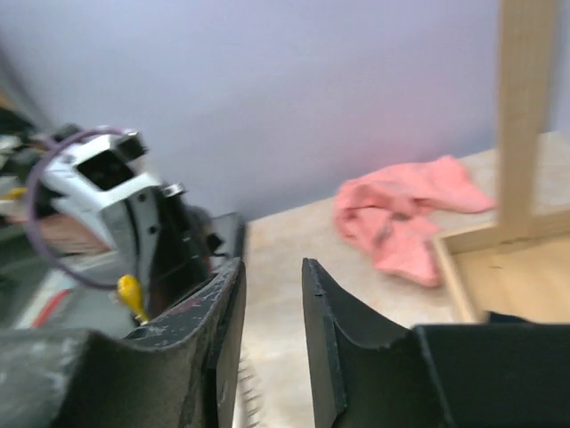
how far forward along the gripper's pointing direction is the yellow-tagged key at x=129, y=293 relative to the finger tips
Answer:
Approximately 0.036 metres.
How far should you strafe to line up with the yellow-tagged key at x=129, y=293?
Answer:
Left by 0.105 metres.
